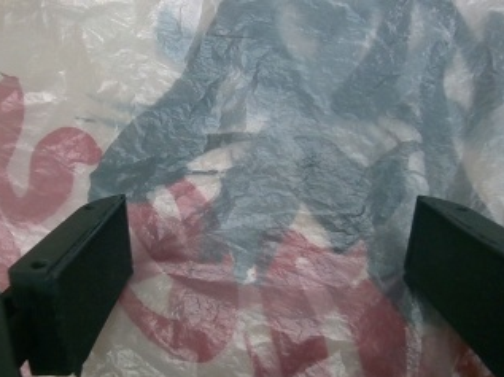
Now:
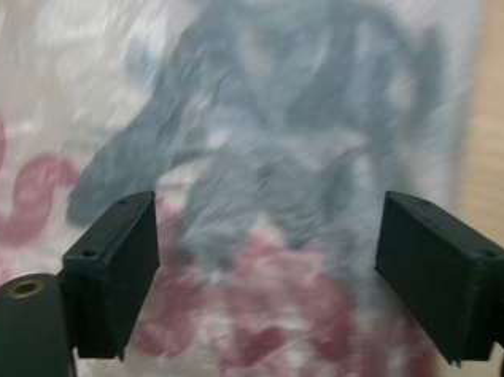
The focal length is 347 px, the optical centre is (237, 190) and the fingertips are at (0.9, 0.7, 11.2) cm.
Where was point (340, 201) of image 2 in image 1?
[390, 202]
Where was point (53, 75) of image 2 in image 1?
[78, 40]
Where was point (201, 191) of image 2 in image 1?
[236, 180]
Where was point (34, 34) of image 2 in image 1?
out of view
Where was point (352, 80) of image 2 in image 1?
[404, 68]
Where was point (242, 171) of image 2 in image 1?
[282, 161]
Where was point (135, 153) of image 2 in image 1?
[165, 134]
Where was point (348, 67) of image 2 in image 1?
[401, 54]
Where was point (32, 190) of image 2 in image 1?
[51, 165]
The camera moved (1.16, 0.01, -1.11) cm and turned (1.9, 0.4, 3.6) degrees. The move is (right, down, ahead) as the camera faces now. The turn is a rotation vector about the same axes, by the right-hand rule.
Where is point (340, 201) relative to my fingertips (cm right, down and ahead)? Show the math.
Match in image 1: (390, 202)
Lens distortion: small
Without the rotation = (390, 202) rotated by (-1.9, -0.4, -3.6) degrees = (388, 204)
Shift in x = 388 − 340 = 48 px
Pixels from centre = 388 − 237 = 151 px
Depth = (focal length × move right − pixels from centre × move ahead) ÷ shift = (347 × 1.16 − 151 × (-1.11)) ÷ 48 = (402.52 − (-167.61)) ÷ 48 = 570.13 ÷ 48 = 11.9 cm
Right of the camera = (x − centre x) × depth ÷ focal length = (340 − 237) × 11.9 ÷ 347 = 3.5 cm
Down from the camera = (y − centre y) × depth ÷ focal length = (201 − 190) × 11.9 ÷ 347 = 0.4 cm
Offset = (right, down, depth) − fingertips = (3.5, 0.4, 11.9) − (0.9, 0.7, 11.2) = (2.6, -0.3, 0.7) cm
Is that point where the fingertips would close? maybe
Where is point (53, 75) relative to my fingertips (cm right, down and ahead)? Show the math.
Match in image 1: (78, 40)
Lens distortion: small
Without the rotation = (78, 40) rotated by (-1.9, -0.4, -3.6) degrees = (69, 63)
Shift in x = 69 − 53 = 16 px
Pixels from centre = 69 − 237 = -168 px
Depth = (focal length × move right − pixels from centre × move ahead) ÷ shift = (347 × 1.16 − (-168) × (-1.11)) ÷ 16 = (402.52 − 186.48) ÷ 16 = 216.04 ÷ 16 = 13.5 cm
Right of the camera = (x − centre x) × depth ÷ focal length = (53 − 237) × 13.5 ÷ 347 = -7.2 cm
Down from the camera = (y − centre y) × depth ÷ focal length = (75 − 190) × 13.5 ÷ 347 = -4.5 cm
Offset = (right, down, depth) − fingertips = (-7.2, -4.5, 13.5) − (0.9, 0.7, 11.2) = (-8.1, -5.2, 2.3) cm
Is that point where the fingertips would close? no
